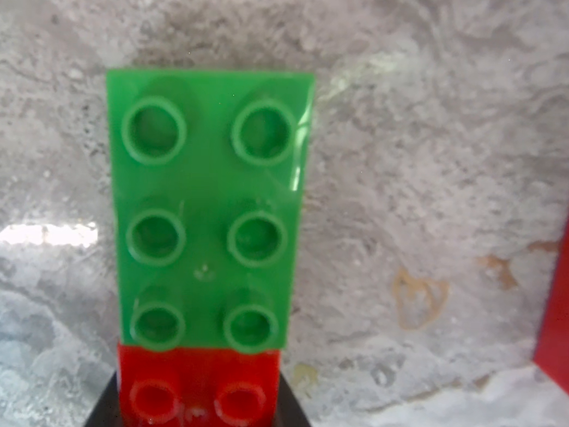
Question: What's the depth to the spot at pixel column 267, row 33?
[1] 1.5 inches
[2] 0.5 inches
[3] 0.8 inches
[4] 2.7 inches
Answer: [4] 2.7 inches

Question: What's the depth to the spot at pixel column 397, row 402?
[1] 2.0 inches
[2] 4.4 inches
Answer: [2] 4.4 inches

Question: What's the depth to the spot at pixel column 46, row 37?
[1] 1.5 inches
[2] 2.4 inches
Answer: [2] 2.4 inches

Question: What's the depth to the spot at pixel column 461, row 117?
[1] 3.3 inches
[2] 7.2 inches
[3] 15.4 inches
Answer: [1] 3.3 inches

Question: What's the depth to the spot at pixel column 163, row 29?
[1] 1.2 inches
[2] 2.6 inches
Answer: [2] 2.6 inches

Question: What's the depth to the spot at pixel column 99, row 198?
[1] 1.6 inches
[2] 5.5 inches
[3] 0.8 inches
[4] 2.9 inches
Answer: [4] 2.9 inches

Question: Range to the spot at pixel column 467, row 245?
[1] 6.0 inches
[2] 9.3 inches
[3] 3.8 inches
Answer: [3] 3.8 inches

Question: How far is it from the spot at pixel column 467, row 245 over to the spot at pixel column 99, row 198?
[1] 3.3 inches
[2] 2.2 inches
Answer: [1] 3.3 inches

